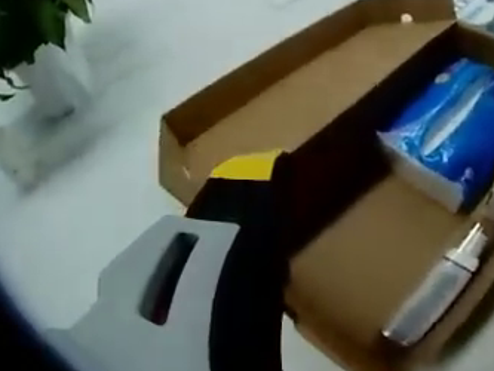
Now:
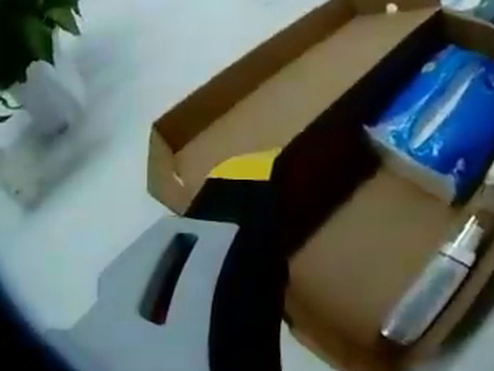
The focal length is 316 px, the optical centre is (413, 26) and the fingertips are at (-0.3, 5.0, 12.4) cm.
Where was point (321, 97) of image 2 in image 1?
[334, 101]
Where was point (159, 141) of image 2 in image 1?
[168, 134]
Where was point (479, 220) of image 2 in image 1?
[484, 228]
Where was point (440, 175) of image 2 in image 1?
[448, 181]
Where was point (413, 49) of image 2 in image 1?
[427, 60]
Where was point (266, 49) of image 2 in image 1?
[278, 52]
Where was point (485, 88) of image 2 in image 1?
out of view
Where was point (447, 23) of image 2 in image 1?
[461, 36]
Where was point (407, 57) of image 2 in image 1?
[420, 67]
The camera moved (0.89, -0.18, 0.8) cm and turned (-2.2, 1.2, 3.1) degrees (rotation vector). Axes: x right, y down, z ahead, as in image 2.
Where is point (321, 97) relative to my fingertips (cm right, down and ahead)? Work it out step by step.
In image 1: (334, 101)
Lens distortion: too large to triangulate
Estimated depth ~ 24.1 cm
Right of the camera ~ -7.4 cm
Down from the camera ~ 5.7 cm
From the fingertips = (right, down, depth) - fingertips = (-7.4, 5.7, 24.1) - (-0.3, 5.0, 12.4) = (-7.1, 0.7, 11.7) cm
Would closing now pinch that exact spot? no
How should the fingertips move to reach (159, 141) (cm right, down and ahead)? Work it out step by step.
In image 1: (168, 134)
Lens distortion: too large to triangulate
Estimated depth ~ 20.8 cm
Right of the camera ~ -23.9 cm
Down from the camera ~ 10.8 cm
From the fingertips = (right, down, depth) - fingertips = (-23.9, 10.8, 20.8) - (-0.3, 5.0, 12.4) = (-23.6, 5.8, 8.4) cm
Would closing now pinch that exact spot? no
